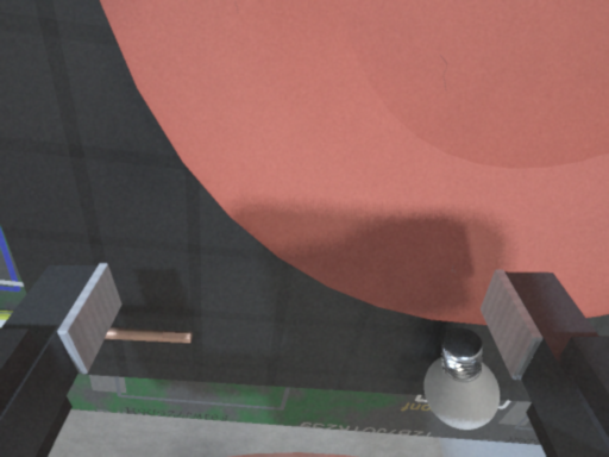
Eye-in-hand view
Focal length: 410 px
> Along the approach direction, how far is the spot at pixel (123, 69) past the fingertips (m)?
about 0.030 metres
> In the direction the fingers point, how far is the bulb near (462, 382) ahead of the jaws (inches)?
about 0.5 inches
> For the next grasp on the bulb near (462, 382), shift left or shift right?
right
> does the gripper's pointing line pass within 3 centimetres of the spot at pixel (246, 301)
no
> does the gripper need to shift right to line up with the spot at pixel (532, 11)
yes
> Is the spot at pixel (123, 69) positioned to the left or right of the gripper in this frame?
left
